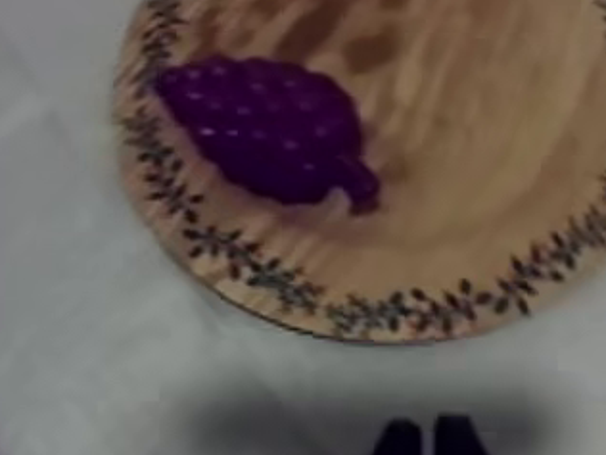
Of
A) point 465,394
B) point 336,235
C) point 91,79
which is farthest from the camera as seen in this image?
point 91,79

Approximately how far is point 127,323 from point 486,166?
0.192 m

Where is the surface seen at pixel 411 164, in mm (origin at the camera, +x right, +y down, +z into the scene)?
(53, -31, 367)

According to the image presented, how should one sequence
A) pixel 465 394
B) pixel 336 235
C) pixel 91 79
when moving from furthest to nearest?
pixel 91 79
pixel 336 235
pixel 465 394

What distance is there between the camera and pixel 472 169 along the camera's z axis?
361 millimetres

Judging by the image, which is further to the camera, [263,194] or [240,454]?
[263,194]

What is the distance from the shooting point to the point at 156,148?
14.97 inches

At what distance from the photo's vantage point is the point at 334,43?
40.1 cm

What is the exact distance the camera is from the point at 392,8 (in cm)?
40.7

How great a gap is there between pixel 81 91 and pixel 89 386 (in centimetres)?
16.4

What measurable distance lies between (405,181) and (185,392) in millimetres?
146

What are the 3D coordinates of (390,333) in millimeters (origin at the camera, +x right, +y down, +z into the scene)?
(38, 47, 327)

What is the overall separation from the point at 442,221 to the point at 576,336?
0.084 meters

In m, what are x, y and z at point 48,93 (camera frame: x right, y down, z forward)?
(-0.148, -0.077, 0.408)

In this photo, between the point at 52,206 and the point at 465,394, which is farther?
the point at 52,206

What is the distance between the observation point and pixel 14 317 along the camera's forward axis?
36.0cm

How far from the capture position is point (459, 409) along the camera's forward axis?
0.320 meters

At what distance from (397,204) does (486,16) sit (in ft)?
0.416

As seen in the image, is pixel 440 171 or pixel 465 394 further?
pixel 440 171

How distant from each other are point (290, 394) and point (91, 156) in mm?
167

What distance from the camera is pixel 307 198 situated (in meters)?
0.356

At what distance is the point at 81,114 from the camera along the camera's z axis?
0.400 metres

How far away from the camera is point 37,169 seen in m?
0.390
